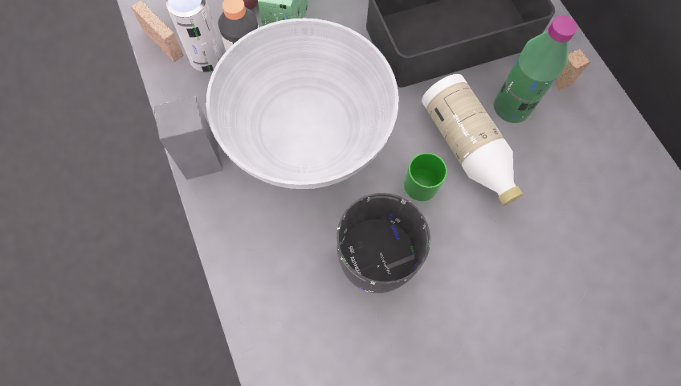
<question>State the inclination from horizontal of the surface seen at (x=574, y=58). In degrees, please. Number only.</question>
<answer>1</answer>
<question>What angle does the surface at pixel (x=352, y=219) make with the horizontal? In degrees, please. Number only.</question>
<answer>86</answer>
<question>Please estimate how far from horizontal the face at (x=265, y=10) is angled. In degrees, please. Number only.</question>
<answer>90</answer>
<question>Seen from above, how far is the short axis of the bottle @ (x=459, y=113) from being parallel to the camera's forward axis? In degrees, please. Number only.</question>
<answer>64</answer>
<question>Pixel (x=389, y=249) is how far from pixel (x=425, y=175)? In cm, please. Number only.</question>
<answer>12</answer>
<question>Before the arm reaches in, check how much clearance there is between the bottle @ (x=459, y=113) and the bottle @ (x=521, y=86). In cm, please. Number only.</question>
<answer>4</answer>
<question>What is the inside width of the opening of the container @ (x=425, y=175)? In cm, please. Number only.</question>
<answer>5</answer>
